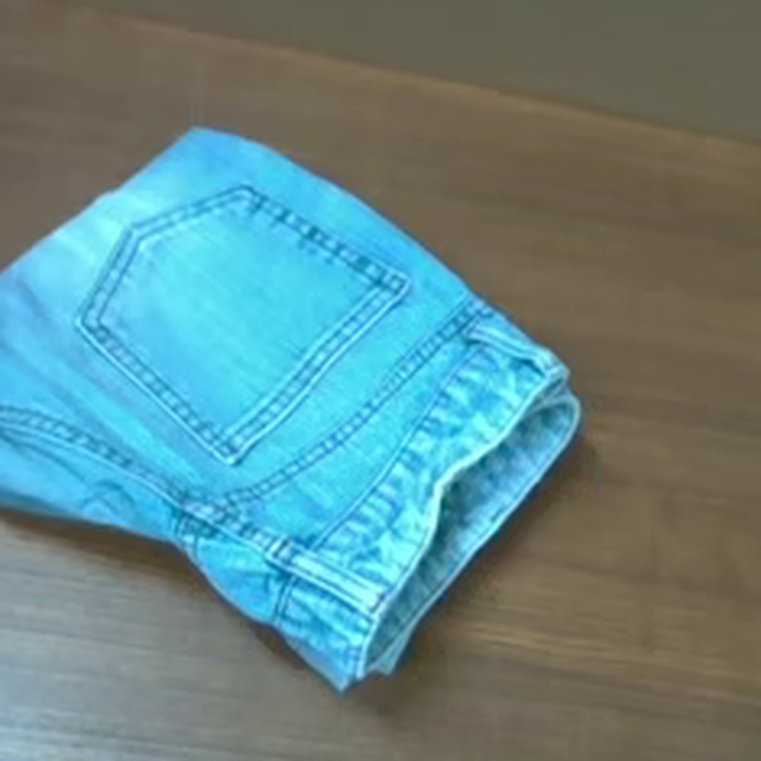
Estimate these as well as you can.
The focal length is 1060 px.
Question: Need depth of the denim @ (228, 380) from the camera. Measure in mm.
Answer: 496 mm.

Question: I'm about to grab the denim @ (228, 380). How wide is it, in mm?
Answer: 265 mm.

